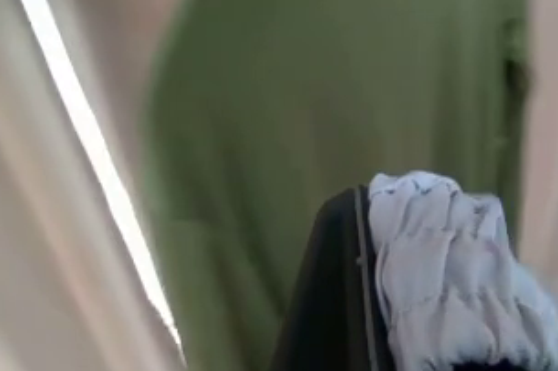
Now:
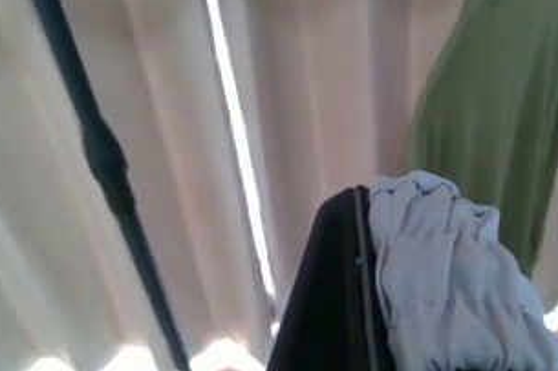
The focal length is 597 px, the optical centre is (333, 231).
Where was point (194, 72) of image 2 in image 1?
[32, 104]
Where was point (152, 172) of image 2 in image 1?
[6, 234]
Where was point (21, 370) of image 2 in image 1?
out of view
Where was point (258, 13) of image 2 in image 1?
[102, 24]
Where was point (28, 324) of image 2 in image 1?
out of view
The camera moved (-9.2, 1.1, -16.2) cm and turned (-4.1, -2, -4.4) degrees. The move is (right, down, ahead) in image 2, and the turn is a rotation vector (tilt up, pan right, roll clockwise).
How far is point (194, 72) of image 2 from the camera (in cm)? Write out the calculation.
Same point in image 1: (32, 104)
Lens distortion: small
Corrected for the turn = (32, 104) rotated by (4.1, 2, 4.4) degrees = (64, 39)
Shift in x = 64 - 194 = -130 px
Pixels from centre = 64 - 333 = -269 px
Depth = (focal length * move right - pixels from centre * move ahead) / shift = (597 * (-9.2) - (-269) * (-16.2)) / (-130) = (-5492.4 - 4357.8) / (-130) = -9850.2 / (-130) = 75.8 cm
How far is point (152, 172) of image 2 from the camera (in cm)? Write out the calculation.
Same point in image 1: (6, 234)
Lens distortion: small
Corrected for the turn = (6, 234) rotated by (4.1, 2, 4.4) degrees = (34, 168)
Shift in x = 34 - 152 = -118 px
Pixels from centre = 34 - 333 = -299 px
Depth = (focal length * move right - pixels from centre * move ahead) / shift = (597 * (-9.2) - (-299) * (-16.2)) / (-118) = (-5492.4 - 4843.8) / (-118) = -10336.2 / (-118) = 87.6 cm
